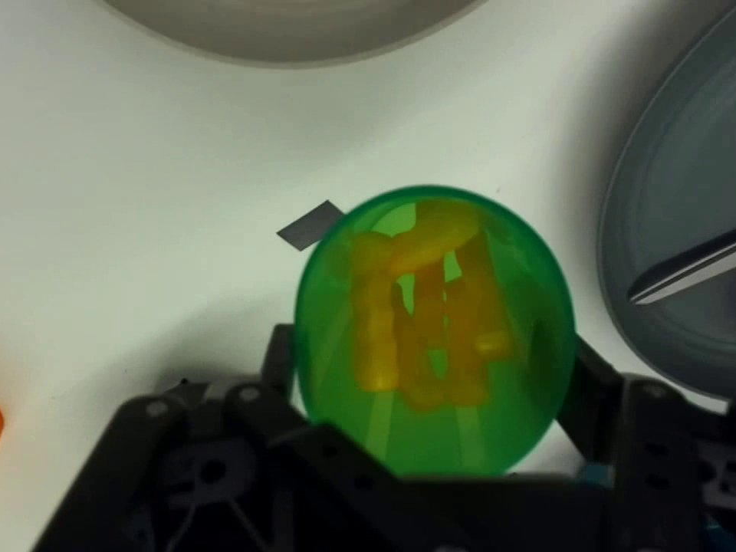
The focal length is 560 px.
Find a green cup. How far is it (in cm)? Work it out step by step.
Location: (436, 435)
Edges: (295, 330), (574, 330)
Apparent size = 574 − 295 = 279 px
Actual size ≈ 7.3 cm
Depth = focal length × actual size ÷ apparent size = 560 × 7.3 ÷ 279 = 14.7 cm
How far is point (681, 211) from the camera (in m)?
0.30
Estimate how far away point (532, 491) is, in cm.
9.3
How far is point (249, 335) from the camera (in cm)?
36.2
